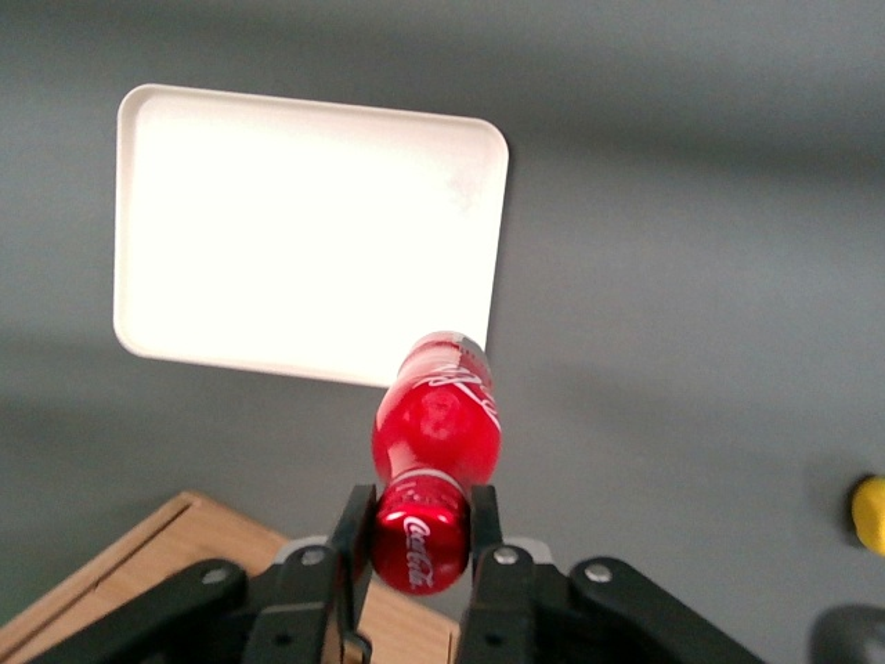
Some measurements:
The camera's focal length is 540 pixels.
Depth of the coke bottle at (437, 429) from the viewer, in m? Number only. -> 0.176
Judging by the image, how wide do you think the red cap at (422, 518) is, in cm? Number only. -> 2.3
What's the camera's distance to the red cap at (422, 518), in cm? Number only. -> 12.8
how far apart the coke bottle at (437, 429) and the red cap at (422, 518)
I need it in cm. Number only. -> 5.0
